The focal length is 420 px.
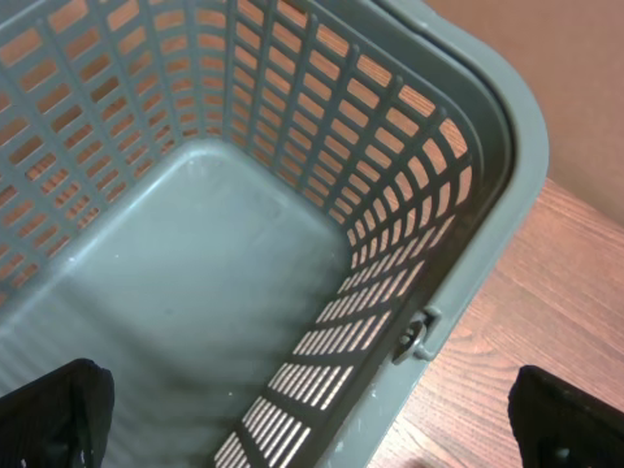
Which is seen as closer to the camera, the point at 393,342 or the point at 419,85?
the point at 393,342

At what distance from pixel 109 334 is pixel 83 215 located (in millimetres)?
118

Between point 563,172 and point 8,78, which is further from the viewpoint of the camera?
point 563,172

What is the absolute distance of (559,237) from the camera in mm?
550

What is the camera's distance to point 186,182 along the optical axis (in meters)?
0.462

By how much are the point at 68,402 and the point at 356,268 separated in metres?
0.361

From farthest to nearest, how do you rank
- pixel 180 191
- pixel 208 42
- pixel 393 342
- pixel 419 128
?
pixel 180 191 → pixel 208 42 → pixel 419 128 → pixel 393 342

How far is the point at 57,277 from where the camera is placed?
0.406 meters

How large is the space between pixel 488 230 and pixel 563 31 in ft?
1.275

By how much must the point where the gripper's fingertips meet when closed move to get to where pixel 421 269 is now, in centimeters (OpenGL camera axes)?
(5.9, 1.5, -12.4)

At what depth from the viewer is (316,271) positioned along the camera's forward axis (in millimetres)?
452

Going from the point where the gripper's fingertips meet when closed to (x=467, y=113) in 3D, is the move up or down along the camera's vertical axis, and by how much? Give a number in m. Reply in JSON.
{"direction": "up", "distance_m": 0.102}

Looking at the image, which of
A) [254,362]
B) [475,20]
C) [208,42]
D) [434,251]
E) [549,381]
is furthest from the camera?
[475,20]

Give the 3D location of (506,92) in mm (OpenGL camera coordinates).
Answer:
(101, 73, -220)

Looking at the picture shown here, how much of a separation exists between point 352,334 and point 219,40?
272 mm

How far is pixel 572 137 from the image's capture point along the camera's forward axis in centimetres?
53.7

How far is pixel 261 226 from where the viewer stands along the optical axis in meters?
0.461

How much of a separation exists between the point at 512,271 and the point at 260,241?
1.024 ft

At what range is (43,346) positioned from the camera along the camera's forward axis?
0.387m

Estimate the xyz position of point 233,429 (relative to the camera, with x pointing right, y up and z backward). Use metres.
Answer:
(-0.073, -0.182, -0.390)

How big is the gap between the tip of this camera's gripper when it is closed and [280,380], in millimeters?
280

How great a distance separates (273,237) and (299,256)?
3.5 cm

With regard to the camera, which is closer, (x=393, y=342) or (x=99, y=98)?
(x=393, y=342)

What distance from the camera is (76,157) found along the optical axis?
1.133ft

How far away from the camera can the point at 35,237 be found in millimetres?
361

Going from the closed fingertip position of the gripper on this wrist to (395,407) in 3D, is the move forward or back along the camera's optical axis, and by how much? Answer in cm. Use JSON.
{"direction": "forward", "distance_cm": 7.7}

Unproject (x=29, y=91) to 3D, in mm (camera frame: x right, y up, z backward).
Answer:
(-186, 94, -274)
